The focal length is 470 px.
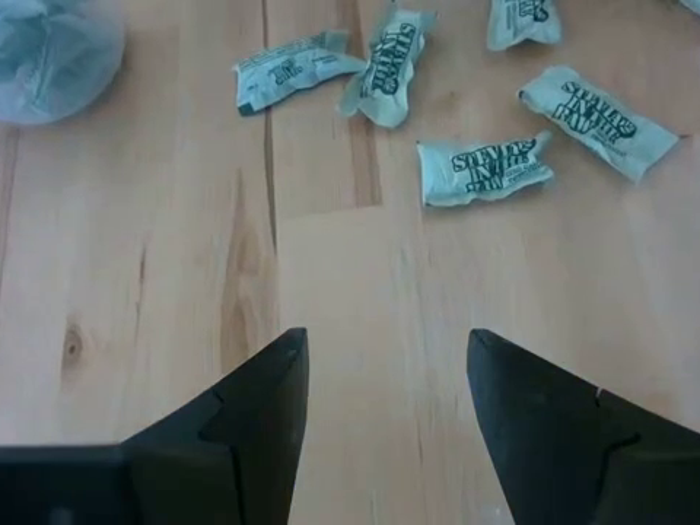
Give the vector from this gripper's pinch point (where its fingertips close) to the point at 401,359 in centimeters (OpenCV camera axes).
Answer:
(0.9, 1.4, 5.7)

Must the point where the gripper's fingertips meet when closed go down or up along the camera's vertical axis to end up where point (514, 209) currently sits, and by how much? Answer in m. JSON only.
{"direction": "up", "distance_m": 0.040}

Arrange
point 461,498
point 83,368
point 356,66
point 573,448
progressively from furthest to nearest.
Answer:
point 356,66
point 83,368
point 461,498
point 573,448

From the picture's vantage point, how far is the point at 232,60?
21.8cm

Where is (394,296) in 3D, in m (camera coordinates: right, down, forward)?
(0.016, 0.013, 0.174)

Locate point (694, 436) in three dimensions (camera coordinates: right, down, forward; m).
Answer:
(0.045, 0.023, 0.061)

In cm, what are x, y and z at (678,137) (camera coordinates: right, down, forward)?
(12.6, -4.8, 18.1)

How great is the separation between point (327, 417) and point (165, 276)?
8.5 centimetres

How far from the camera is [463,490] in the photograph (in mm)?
151

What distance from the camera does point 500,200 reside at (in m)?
0.181

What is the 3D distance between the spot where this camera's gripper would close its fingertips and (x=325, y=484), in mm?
74

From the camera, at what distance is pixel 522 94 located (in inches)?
7.31

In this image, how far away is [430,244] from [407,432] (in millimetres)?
68

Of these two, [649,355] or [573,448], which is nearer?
[573,448]

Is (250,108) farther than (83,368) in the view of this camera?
Yes

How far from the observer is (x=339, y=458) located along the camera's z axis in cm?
15.8

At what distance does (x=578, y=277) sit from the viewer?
0.168m

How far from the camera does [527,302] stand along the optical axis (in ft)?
0.551

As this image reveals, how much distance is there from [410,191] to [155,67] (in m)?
0.137

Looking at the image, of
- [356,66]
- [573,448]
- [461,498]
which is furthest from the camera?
[356,66]

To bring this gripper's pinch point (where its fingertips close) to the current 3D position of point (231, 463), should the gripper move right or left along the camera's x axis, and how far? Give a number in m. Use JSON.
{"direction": "left", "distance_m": 0.023}

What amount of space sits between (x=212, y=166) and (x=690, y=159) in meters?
0.189

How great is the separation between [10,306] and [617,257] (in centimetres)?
23.7

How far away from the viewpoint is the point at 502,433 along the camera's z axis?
0.285 feet

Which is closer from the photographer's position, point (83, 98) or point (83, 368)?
point (83, 368)

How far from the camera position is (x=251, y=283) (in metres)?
0.182

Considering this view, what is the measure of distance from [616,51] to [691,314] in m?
0.111
